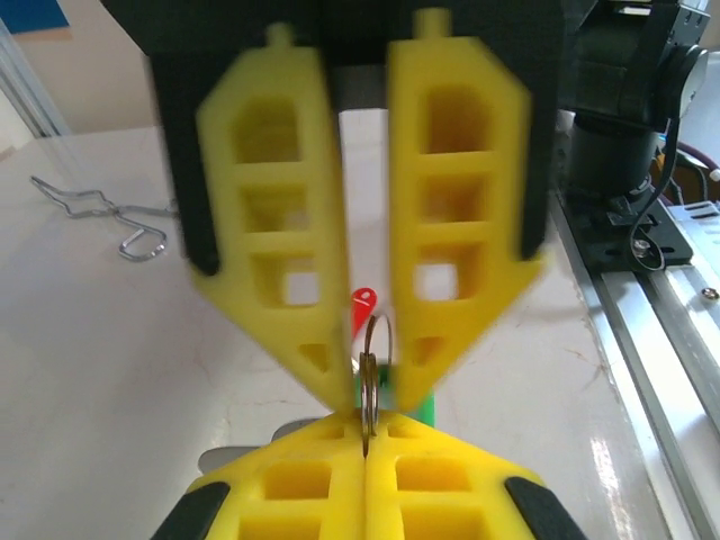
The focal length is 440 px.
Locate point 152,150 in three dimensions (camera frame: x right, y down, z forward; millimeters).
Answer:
(-272, -156, 573)

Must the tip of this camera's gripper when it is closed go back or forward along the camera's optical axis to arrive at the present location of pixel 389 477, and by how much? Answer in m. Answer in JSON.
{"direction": "back", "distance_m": 0.027}

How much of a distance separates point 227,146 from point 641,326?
29.0 centimetres

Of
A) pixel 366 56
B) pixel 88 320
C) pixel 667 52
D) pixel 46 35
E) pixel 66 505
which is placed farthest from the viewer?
pixel 46 35

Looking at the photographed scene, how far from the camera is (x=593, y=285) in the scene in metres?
0.305

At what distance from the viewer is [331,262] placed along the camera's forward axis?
0.072 meters

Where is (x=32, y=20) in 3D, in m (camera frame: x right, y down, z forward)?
(-0.475, -0.359, 0.634)

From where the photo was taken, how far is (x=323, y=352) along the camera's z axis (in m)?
0.078

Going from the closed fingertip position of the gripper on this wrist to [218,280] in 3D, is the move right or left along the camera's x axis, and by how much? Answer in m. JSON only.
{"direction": "left", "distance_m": 0.025}

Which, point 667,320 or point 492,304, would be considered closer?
point 492,304

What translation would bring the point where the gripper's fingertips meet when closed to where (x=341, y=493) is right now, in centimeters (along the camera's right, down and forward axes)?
(-0.4, -0.3, -3.1)

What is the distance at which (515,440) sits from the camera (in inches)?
9.20

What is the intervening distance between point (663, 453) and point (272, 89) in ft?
0.833

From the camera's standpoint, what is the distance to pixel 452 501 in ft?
0.199

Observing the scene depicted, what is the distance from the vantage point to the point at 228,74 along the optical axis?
0.065 metres

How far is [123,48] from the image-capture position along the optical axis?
646 mm

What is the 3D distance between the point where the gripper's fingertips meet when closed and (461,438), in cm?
16.5

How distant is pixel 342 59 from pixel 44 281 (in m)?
0.415

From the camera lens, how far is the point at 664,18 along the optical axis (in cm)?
25.4

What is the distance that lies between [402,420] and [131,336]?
30.6 centimetres

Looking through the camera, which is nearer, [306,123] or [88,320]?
[306,123]

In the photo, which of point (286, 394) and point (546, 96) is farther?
point (286, 394)

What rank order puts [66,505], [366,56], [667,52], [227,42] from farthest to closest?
[667,52], [66,505], [366,56], [227,42]

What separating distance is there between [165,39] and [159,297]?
12.96 inches

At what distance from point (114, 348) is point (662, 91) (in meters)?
0.410

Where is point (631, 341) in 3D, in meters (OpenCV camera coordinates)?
(0.166, 0.044, 0.268)

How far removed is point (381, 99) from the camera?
11.4 centimetres
